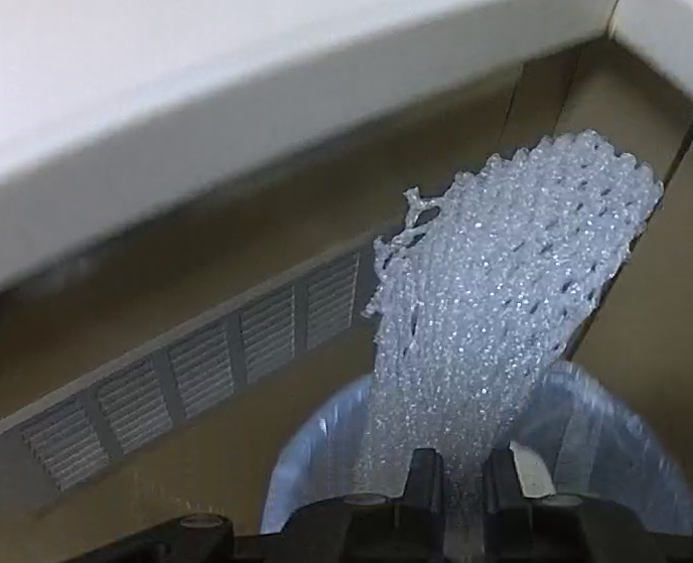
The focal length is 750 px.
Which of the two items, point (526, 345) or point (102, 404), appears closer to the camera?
point (526, 345)

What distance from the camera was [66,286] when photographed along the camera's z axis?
0.837 ft

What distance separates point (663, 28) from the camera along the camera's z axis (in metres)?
0.28

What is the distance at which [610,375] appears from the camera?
44.6 centimetres

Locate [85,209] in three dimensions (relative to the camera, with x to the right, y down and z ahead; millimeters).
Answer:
(-75, -20, 206)

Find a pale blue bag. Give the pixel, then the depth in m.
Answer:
(616,451), 0.425 m

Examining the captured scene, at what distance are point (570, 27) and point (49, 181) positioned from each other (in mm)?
209

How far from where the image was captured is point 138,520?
419 millimetres

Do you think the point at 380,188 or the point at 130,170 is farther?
the point at 380,188

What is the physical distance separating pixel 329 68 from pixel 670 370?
0.916ft

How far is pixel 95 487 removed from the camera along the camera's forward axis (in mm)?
366

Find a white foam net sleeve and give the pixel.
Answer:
(508, 301)

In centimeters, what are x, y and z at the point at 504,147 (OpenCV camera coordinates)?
(8.0, -6.9, 37.5)

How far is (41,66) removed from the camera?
209 millimetres

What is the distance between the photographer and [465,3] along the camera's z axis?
0.24 m

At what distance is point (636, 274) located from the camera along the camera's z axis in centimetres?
39.2

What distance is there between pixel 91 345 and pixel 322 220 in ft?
0.37

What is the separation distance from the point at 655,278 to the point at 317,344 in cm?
18.5

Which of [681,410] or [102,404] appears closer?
[102,404]
